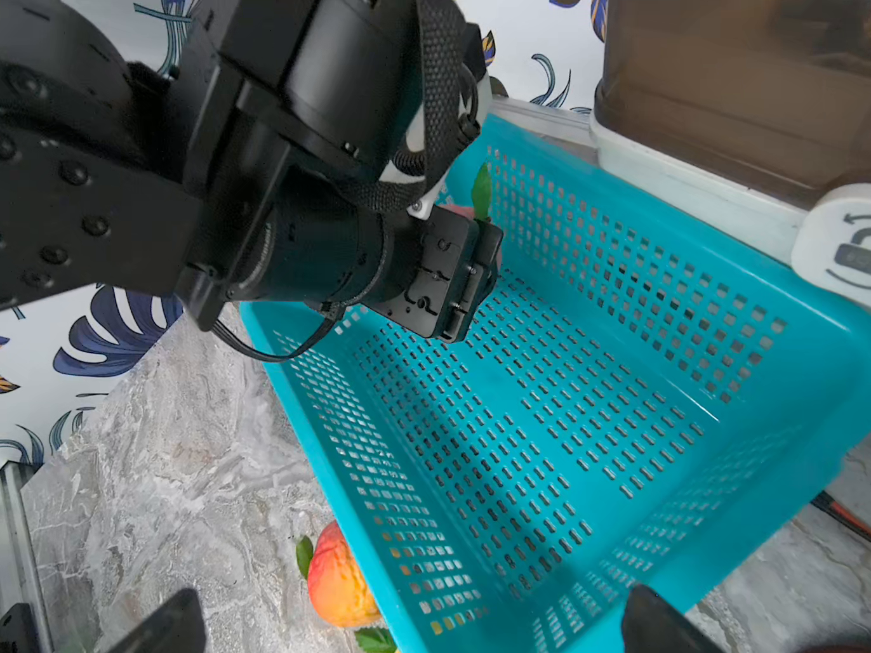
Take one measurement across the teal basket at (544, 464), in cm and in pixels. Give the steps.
Actual size ≈ 26.4 cm
Opposite edges: (381, 610), (720, 232)
Size in the image = √((720 - 381)² + (610 - 232)²) = 508 px
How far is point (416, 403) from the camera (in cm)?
38.0
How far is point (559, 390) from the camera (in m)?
0.339
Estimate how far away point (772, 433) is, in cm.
22.5
